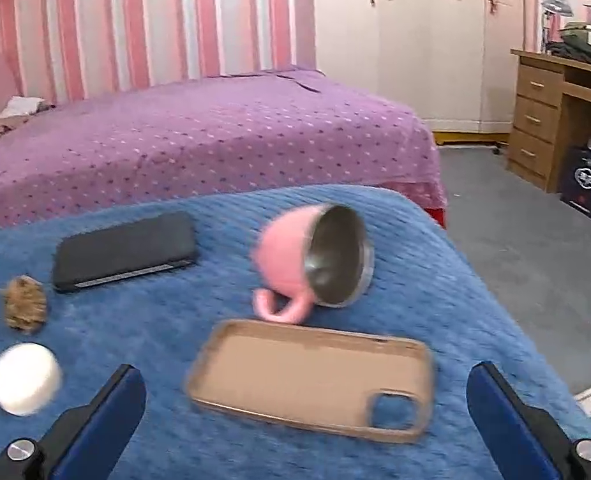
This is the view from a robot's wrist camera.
Q: Depth reading at the spot at (309, 161) in centimetres? Digits only.
A: 101.8
Q: Camera-to-tan phone case at (304, 382) range in centimetres? Digits only.
A: 23.9
Q: Does the spot at (158, 107) appear deeper in the image than the spot at (50, 229)? Write 1 for yes and 0 for no.
A: 1
Q: Estimate the real-world distance between the tan phone case at (304, 382) and the spot at (99, 167). Answer in centimetres. Digits only.
A: 89.9
Q: Are the camera and the spot at (378, 477) more than 10 cm apart? Write 1 for yes and 0 for no.
A: 1
Q: Measure the straight-line distance from the spot at (309, 161) to the spot at (158, 107). Answer in centimetres. Digits only.
A: 72.9
Q: Any idea how far the spot at (50, 229) is from the spot at (378, 477) in centimetres? Digits only.
A: 45.3
Q: Say how far the spot at (409, 48) is from the spot at (115, 256). Answer in centimetres. Digits only.
A: 243.5
